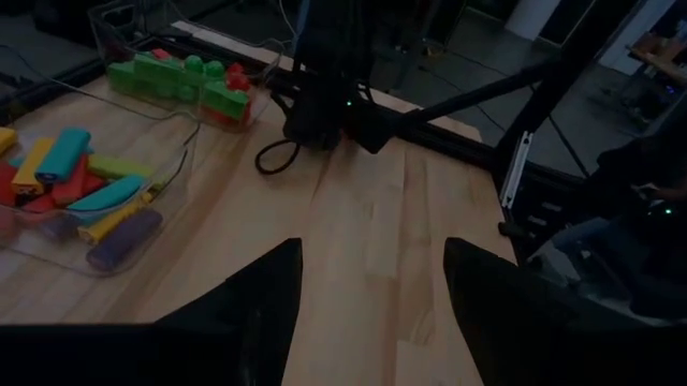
**A curtain is raised over the photo from its bottom edge. Which of the long yellow block seen at column 93, row 232 or the blue block seen at column 54, row 172 gets covered first?**
the long yellow block

**For 'the gripper does not have the red block seen at column 68, row 191 on its ___ side' to be accurate in the camera view, which word goes in the blank, left or right?**
right

**If you rotated this photo by 180 degrees, would the blue block seen at column 54, row 172 be the higher of the two, compared with the long yellow block seen at column 93, row 232?**
no

